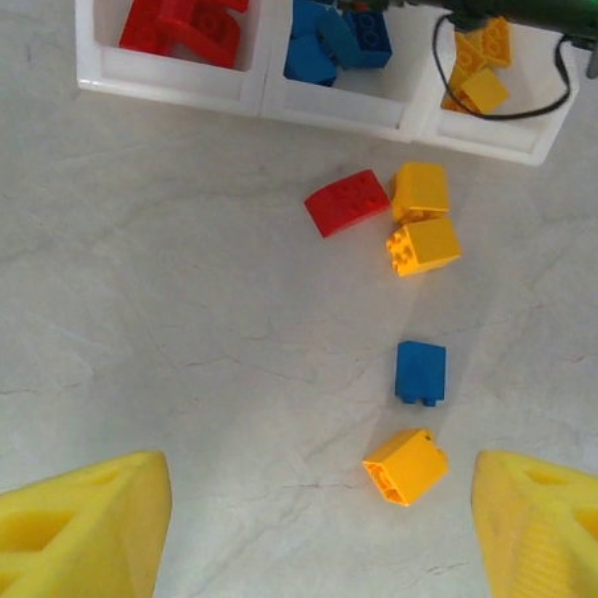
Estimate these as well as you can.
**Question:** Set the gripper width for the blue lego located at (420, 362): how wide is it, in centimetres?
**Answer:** 3.5

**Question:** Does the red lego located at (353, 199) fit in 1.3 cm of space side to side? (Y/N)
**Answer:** N.

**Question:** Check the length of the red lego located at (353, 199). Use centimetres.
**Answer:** 5.9

